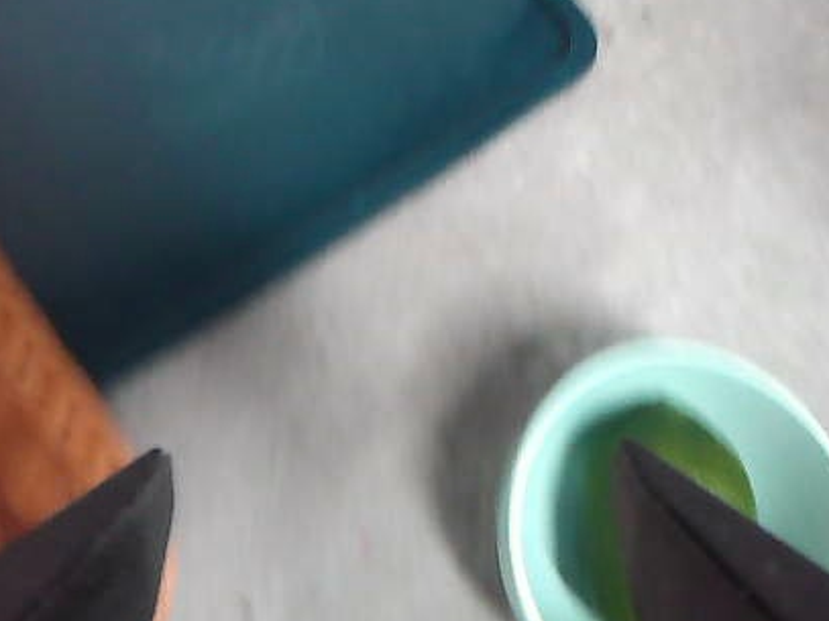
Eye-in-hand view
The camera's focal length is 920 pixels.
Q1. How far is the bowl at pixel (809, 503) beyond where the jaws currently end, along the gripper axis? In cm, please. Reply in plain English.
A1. The gripper's remaining advance to be level with the bowl at pixel (809, 503) is 15.2 cm.

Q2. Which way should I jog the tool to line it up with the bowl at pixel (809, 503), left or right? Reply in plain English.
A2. In the photo, the bowl at pixel (809, 503) is found to the right of the gripper.

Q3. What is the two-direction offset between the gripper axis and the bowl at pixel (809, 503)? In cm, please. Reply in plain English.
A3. To line the gripper up with the bowl at pixel (809, 503) in its own frame, it should move 13.5 cm to the right and 11.5 cm down.

